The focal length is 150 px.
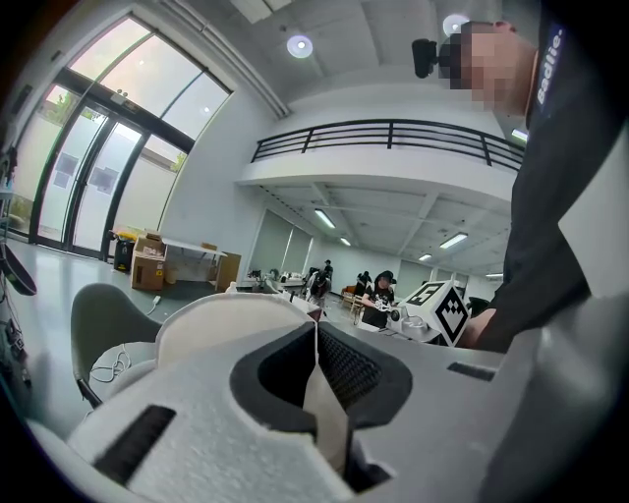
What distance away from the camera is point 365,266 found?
5.552 metres

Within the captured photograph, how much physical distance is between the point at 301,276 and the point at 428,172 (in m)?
5.613

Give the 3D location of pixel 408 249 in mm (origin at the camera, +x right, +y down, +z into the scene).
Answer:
(3404, -99, 4911)

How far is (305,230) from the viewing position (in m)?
5.863

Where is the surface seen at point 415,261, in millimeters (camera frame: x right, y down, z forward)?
(3815, 383, 5038)

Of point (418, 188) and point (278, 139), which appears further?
point (278, 139)

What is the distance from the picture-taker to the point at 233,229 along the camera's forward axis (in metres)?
3.348

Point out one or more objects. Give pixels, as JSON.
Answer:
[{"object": "cushion", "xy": [324, 408]}]

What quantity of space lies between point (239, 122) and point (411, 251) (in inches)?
256.59

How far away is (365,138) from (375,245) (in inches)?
155.62

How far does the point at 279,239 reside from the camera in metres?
5.010

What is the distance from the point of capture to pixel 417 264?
499.5 cm

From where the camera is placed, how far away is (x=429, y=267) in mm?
4784

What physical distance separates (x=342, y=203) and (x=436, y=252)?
3.962 meters

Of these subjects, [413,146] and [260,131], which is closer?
[413,146]

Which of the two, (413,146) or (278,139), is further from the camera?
(278,139)

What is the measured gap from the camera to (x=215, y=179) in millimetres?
2637

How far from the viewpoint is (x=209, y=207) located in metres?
2.708
